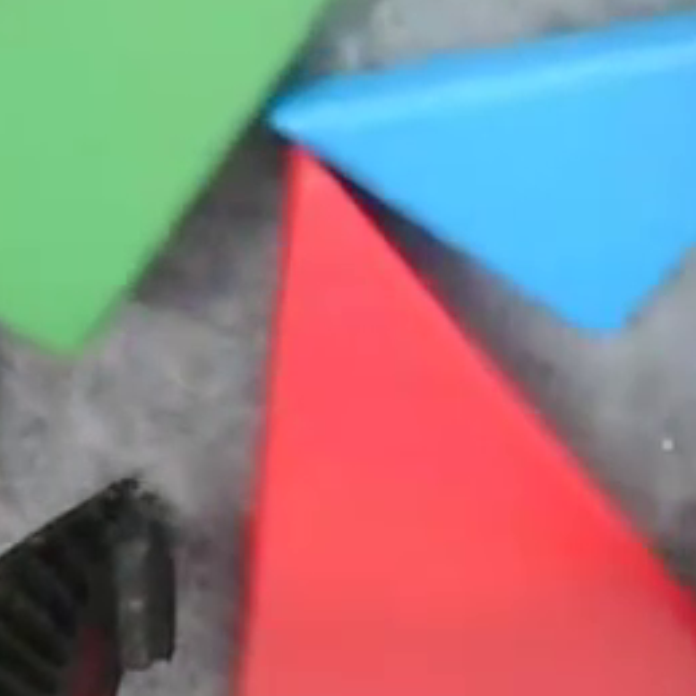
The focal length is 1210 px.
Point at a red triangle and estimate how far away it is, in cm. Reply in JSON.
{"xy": [466, 638], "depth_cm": 10.9}
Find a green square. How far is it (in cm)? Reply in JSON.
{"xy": [20, 98], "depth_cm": 8.3}
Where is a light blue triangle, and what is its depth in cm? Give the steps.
Pixel: (573, 159)
Opposite edges: (586, 34), (635, 309)
Apparent span = √((635 − 586)² + (309 − 34)²) = 279 px
Physical span ≈ 2.2 cm
Distance from the camera = focal length × physical span ÷ apparent span = 1210 × 2.2 ÷ 279 = 9.5 cm
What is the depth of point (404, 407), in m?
0.10
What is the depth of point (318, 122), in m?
0.09
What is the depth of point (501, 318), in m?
0.11
